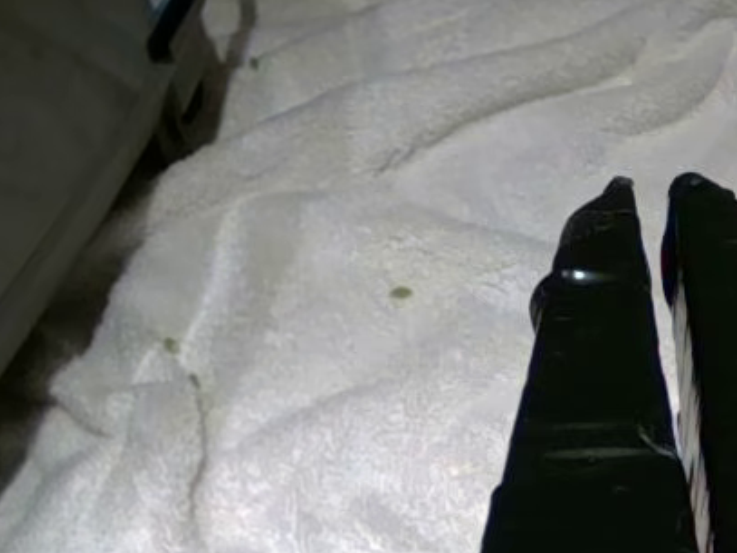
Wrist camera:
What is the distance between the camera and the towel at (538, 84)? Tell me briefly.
46.6 cm.

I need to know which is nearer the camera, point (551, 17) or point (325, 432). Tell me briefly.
Point (325, 432), by the look of it.

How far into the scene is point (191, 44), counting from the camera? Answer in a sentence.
I'd estimate 44.9 cm.

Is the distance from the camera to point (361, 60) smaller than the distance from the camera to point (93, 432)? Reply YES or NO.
NO

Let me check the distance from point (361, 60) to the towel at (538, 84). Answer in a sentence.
I'd say 7.5 cm.

